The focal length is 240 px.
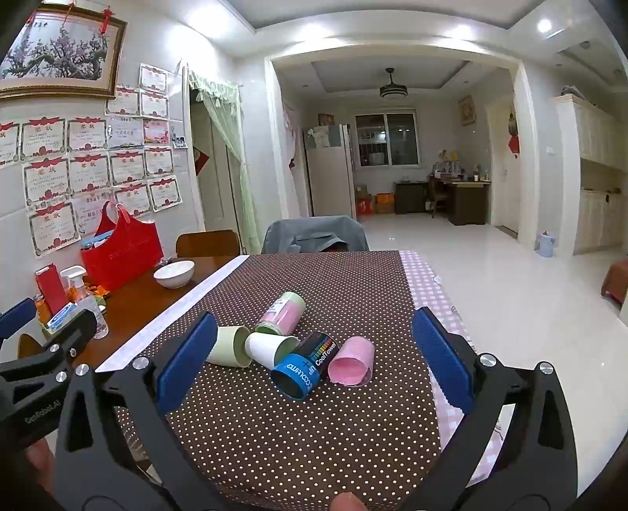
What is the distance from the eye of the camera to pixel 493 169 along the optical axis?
2.96 metres

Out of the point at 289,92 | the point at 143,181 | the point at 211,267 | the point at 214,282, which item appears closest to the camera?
the point at 214,282

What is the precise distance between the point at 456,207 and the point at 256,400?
13.104 feet

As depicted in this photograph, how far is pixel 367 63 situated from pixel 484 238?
307.6cm

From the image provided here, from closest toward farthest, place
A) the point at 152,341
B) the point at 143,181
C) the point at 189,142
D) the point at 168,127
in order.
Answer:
1. the point at 152,341
2. the point at 143,181
3. the point at 168,127
4. the point at 189,142

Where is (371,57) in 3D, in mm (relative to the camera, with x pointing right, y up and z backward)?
(807, 2631, -2643)

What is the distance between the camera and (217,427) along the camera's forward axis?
0.26 m

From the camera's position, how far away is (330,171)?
3863 mm

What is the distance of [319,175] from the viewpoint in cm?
391.4

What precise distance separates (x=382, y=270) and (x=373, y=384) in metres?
0.43

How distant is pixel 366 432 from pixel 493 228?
4.03m

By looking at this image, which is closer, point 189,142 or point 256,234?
point 189,142

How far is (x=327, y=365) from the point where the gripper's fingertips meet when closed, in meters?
0.27

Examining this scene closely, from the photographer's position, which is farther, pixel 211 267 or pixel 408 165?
pixel 408 165

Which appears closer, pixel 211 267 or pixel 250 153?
pixel 211 267

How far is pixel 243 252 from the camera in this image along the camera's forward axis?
268.9 cm

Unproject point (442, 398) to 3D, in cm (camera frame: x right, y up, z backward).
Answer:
(18.7, -22.8, -26.5)

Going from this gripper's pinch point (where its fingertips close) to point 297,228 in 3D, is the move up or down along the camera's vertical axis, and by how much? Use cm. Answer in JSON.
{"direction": "up", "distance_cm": 10.5}

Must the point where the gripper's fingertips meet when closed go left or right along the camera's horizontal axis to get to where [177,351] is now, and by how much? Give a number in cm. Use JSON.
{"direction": "left", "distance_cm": 5.3}

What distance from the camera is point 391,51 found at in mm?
1987

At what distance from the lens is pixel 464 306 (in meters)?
1.55

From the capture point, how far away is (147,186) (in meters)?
1.17

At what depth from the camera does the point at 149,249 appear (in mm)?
973

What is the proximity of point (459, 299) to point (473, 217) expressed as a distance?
241.9 cm

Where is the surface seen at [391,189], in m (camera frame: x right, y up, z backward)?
(1.629, 1.128, -4.898)

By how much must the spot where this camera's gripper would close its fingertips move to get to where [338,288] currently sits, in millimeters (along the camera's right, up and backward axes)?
(64, -87, -525)

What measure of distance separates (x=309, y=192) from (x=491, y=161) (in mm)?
3126
